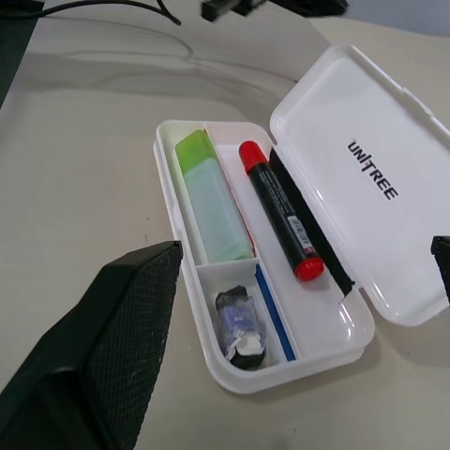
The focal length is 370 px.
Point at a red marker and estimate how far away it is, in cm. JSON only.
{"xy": [306, 262], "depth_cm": 22.1}
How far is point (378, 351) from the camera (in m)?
0.20
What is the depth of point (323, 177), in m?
0.28
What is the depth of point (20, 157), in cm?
24.9
